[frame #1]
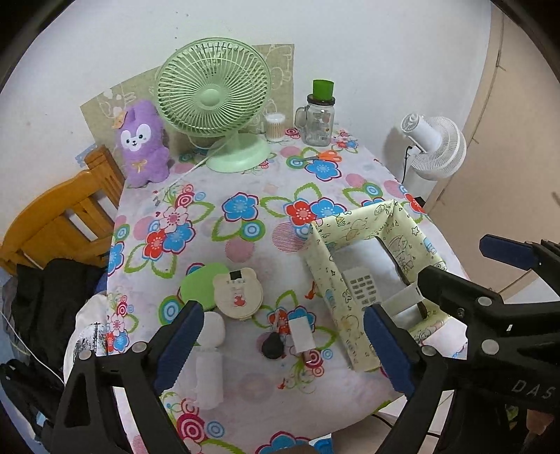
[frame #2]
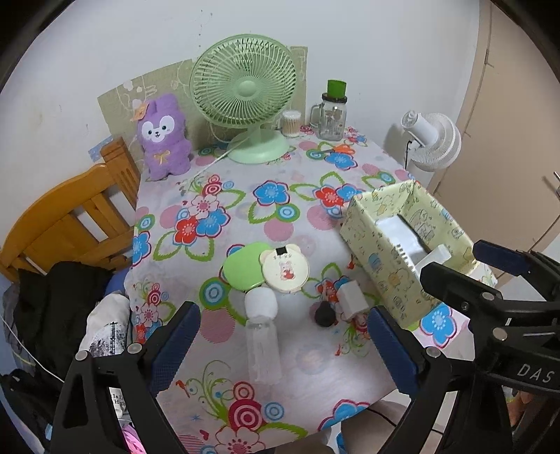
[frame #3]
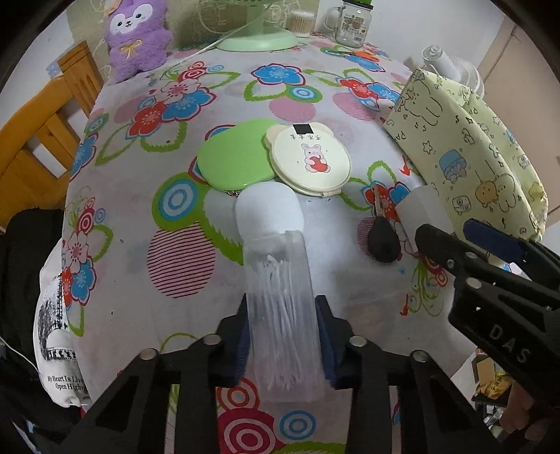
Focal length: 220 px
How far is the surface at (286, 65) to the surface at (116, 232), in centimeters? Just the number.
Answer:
33.4
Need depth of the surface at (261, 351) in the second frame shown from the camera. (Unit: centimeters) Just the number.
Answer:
27.1
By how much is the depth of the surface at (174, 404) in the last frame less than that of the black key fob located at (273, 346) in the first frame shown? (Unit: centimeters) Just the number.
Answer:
16.9
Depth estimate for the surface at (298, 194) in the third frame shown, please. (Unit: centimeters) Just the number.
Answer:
17.3
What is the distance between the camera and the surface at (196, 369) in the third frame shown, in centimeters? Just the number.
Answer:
6.0
